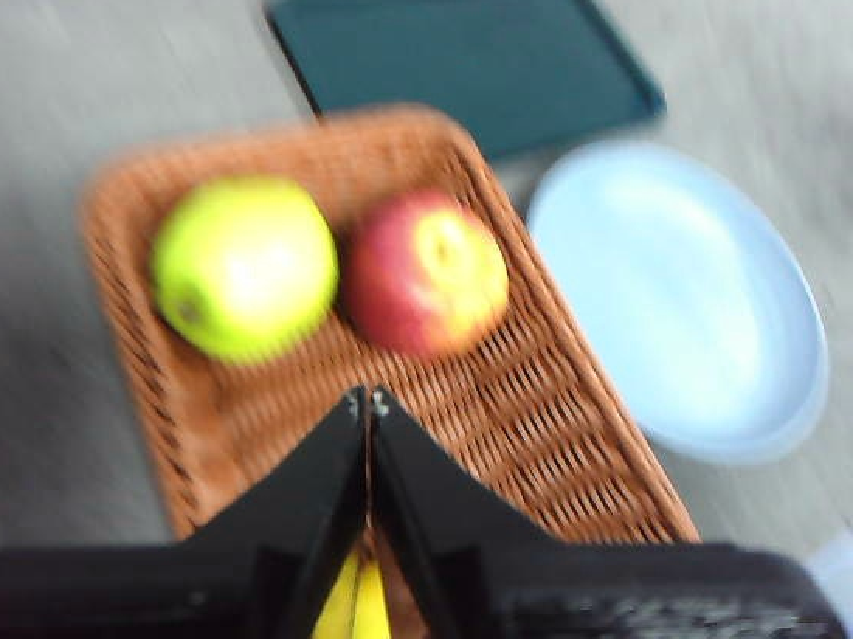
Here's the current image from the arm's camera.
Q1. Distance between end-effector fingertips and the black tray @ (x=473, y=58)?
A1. about 16.0 in

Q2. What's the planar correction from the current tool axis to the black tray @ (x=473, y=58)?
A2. 2.8 in right, 1.4 in up

